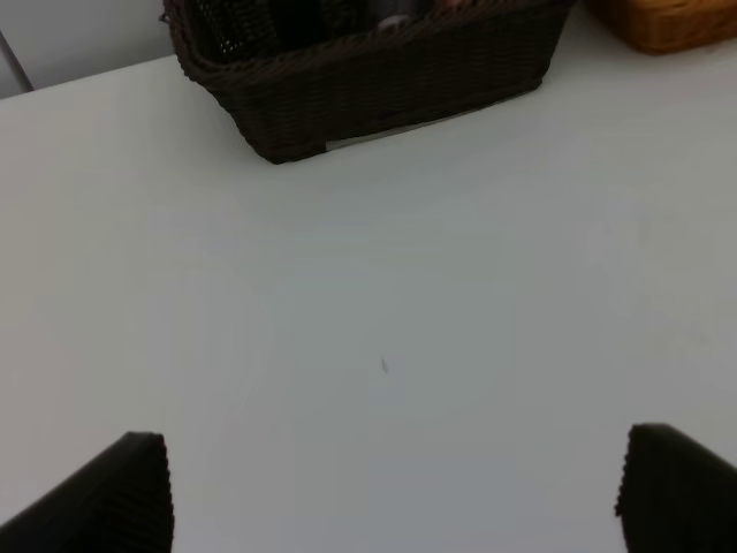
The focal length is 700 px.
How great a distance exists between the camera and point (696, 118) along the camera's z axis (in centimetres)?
44.7

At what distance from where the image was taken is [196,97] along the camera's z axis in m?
0.54

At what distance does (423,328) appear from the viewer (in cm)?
37.2

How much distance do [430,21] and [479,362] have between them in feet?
0.62

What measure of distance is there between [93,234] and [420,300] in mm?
220

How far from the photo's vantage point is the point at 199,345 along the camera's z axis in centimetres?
38.5

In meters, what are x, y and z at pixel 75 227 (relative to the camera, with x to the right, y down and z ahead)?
(-0.189, -0.029, 0.460)

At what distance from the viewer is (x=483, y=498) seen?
30.9 centimetres

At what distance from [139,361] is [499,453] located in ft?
0.65

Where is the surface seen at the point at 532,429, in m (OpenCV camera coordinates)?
(0.077, 0.073, 0.327)

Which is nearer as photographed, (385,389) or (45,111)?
(385,389)

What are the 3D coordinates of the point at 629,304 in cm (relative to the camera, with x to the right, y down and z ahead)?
(13.6, 1.7, 36.4)

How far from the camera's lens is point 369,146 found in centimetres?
47.3

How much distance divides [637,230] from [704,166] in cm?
6.7

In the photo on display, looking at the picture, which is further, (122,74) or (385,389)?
(122,74)

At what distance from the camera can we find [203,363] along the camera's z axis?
0.38 metres

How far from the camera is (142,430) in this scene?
0.36 metres

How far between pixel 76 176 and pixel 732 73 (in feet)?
1.48

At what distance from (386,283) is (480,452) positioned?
0.11m

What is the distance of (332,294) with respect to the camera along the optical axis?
1.297 ft

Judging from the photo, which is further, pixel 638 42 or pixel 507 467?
pixel 638 42
